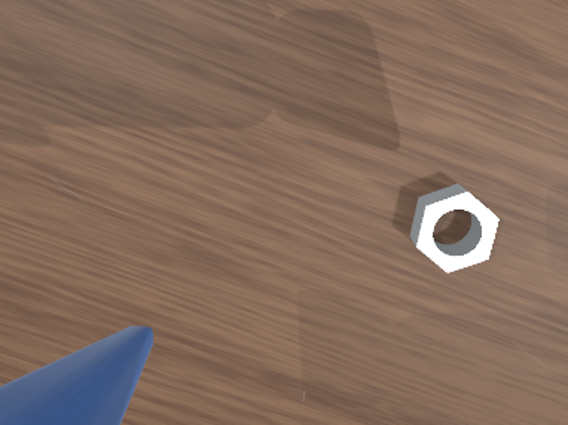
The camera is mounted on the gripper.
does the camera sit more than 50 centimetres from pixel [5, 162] no
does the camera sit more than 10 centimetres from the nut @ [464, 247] yes
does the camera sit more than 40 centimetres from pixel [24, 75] no
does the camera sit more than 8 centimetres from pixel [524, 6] yes
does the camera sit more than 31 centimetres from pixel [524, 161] no
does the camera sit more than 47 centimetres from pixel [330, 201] no
